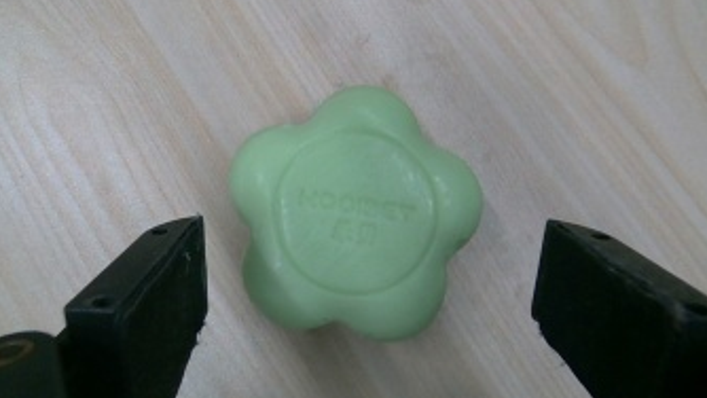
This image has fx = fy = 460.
Q1. In this image, is the pale green flower-shaped soap narrower than 1 inch?
A1. no

Q2. What's the distance to the pale green flower-shaped soap from the camera position? Use inches.
A2. 4.2

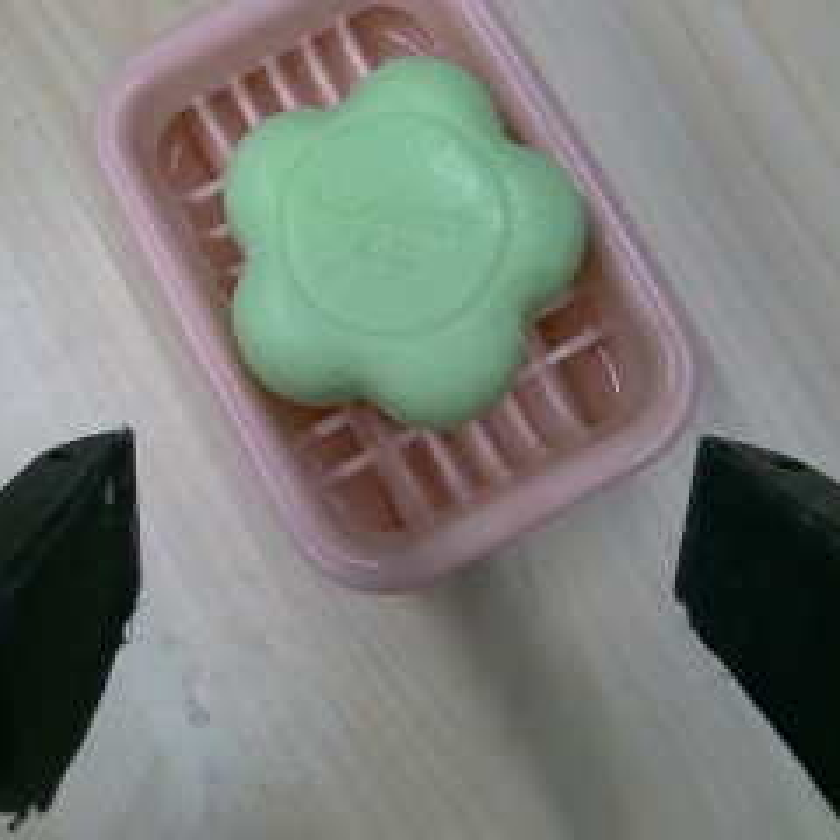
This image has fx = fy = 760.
Q3. What's the distance to the pale green flower-shaped soap from the camera position? Use inches.
A3. 4.8

